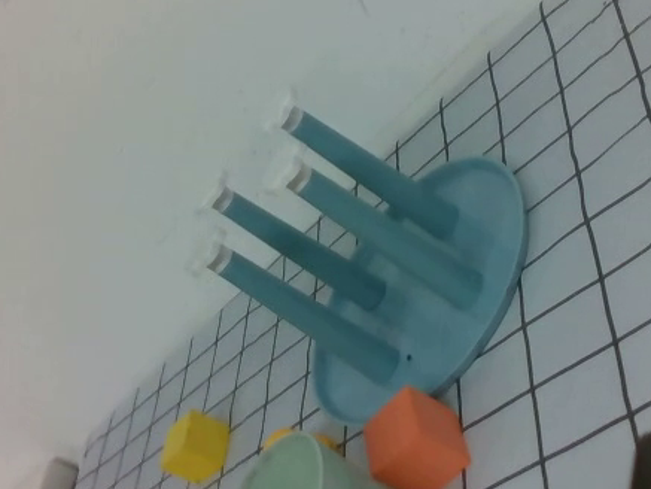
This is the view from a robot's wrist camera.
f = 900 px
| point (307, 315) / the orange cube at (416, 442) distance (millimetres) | 103 |
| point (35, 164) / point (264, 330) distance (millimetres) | 216 |
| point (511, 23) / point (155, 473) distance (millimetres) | 441 |
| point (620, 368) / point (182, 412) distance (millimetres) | 444 |
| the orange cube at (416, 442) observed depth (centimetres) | 40.6 |
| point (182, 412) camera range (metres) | 0.744 |
